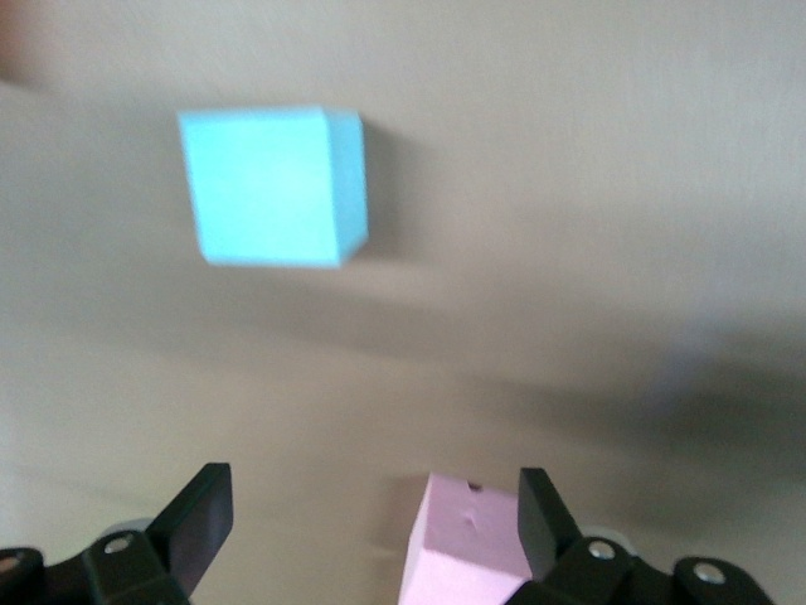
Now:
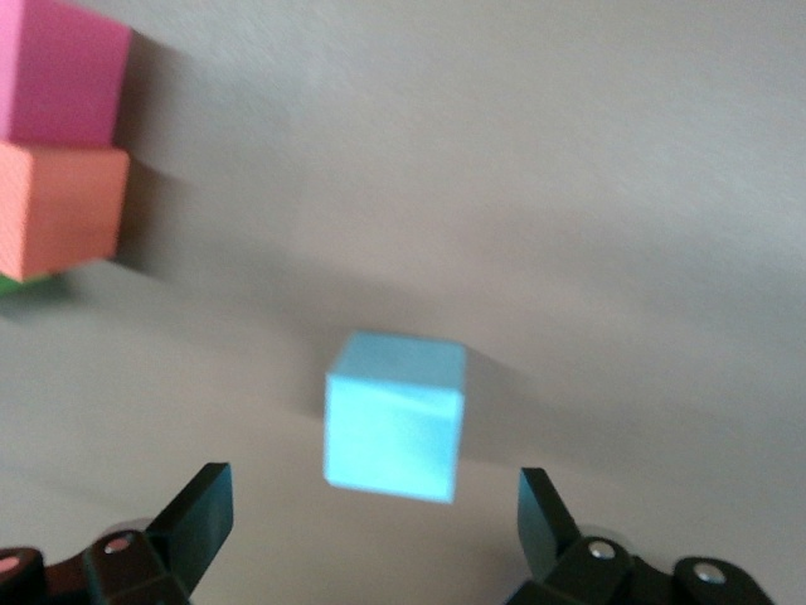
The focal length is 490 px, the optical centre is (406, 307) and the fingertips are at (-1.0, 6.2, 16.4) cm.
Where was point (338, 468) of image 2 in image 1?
[214, 240]
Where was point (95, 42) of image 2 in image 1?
out of view
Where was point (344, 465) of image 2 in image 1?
[219, 237]
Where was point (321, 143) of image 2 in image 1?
out of view
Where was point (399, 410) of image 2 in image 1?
[264, 137]
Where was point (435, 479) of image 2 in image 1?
[320, 237]
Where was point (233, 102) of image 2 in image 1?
out of view
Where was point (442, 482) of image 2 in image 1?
[329, 240]
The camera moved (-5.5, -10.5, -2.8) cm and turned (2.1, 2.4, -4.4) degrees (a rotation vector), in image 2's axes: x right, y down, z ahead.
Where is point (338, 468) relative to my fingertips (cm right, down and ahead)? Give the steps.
Match in image 1: (214, 240)
Lens distortion: small
Corrected for the turn = (214, 240) rotated by (-2.1, -2.4, 4.4) degrees = (196, 242)
Parallax in y = 242 - 468 = -226 px
Pixels from centre = 242 - 307 = -65 px
Depth = (focal length * move down - pixels from centre * move ahead) / parallax = (490 * (-10.5) - (-65) * (-2.8)) / (-226) = (-5145 - 182) / (-226) = -5327 / (-226) = 23.6 cm
Right of the camera = (x - centre x) * depth / focal length = (338 - 406) * 23.6 / 490 = -3.3 cm
Down from the camera = (y - centre y) * depth / focal length = (468 - 307) * 23.6 / 490 = 7.8 cm
Offset = (right, down, depth) - fingertips = (-3.3, 7.8, 23.6) - (-1.0, 6.2, 16.4) = (-2.3, 1.6, 7.2) cm
If I closed now, would that point be between the fingertips? no
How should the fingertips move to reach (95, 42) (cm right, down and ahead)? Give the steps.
Match in image 1: out of view, so can't triangulate
Estimated depth ~ 22.4 cm
Right of the camera ~ -14.4 cm
Down from the camera ~ -12.3 cm
Offset = (right, down, depth) - fingertips = (-14.4, -12.3, 22.4) - (-1.0, 6.2, 16.4) = (-13.4, -18.5, 6.0) cm
If I closed now, would that point be between the fingertips? no
